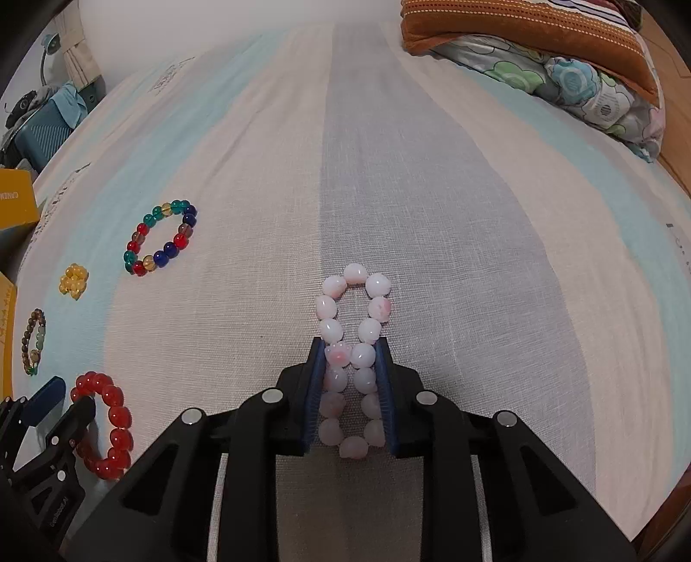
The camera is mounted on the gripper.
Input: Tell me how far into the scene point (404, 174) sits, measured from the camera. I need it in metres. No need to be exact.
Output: About 0.18 m.
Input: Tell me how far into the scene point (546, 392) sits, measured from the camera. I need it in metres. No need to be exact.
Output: About 0.10 m.
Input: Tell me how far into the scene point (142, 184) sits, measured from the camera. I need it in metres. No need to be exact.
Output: About 0.20 m.
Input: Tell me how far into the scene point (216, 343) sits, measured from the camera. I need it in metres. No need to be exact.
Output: About 0.12 m.
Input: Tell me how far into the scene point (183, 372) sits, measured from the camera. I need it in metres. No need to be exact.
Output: About 0.11 m.
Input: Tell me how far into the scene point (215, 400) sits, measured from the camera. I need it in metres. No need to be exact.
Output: About 0.11 m.
